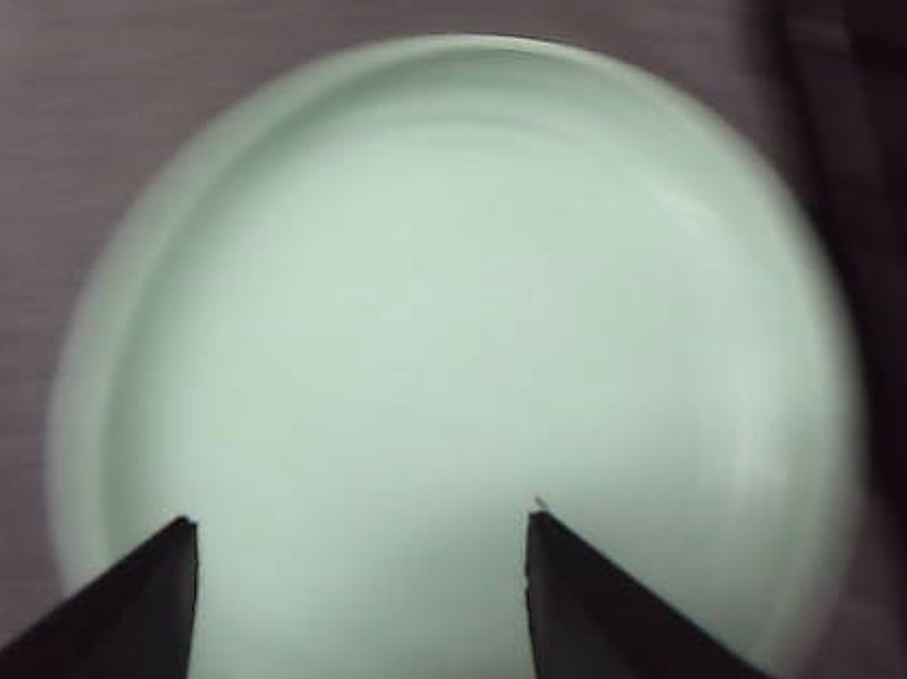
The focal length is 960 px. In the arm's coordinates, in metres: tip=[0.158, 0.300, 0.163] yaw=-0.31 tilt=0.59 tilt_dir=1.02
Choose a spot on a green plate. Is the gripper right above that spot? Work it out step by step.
Green plate: at (459, 278)
Spot straight below the gripper: (278, 526)
Gap right in the image ≈ 0.048 m
Gap up in the image ≈ 0.069 m
Image right, in the arm's axes = (cos(yaw), sin(yaw)) = (cos(-0.31), sin(-0.31)) = (0.952, -0.305)
Image up, in the arm's axes = (-sin(yaw), cos(yaw)) = (0.305, 0.952)
Move = gap right * image right + gap up * image up = 0.048 * (0.952, -0.305) + 0.069 * (0.305, 0.952) = (0.067, 0.051) m
Goal = tip + move = (0.158, 0.300) + (0.067, 0.051) = (0.225, 0.351) m
Length of the move = sqrt(0.067^2 + 0.051^2) = 0.084 m
Lined up (within 0.02 m)? 0.084 >= 0.02, so no
